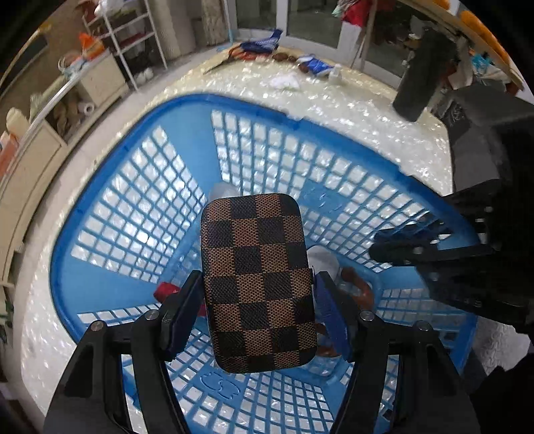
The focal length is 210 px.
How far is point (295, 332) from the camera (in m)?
0.102
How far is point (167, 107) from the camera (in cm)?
12.2
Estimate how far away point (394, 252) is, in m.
0.132
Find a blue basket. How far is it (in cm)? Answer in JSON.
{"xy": [99, 287], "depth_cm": 11.5}
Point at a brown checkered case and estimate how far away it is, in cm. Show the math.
Pixel: (258, 283)
Endpoints: (204, 289), (312, 278)
Size in pixels = sqrt((312 - 204)^2 + (289 - 278)^2) = 109 px
True size ≈ 6.1 cm
Depth = focal length * true size / size in pixels = 210 * 6.1 / 109 = 11.8 cm
